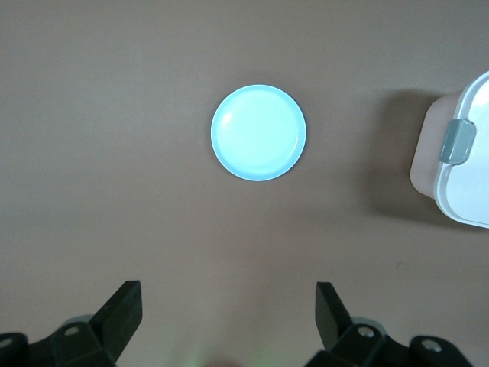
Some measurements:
Hey, how wide's the blue plate?
About 18.6 centimeters.

The blue plate — depth?
Roughly 58.5 centimeters from the viewpoint.

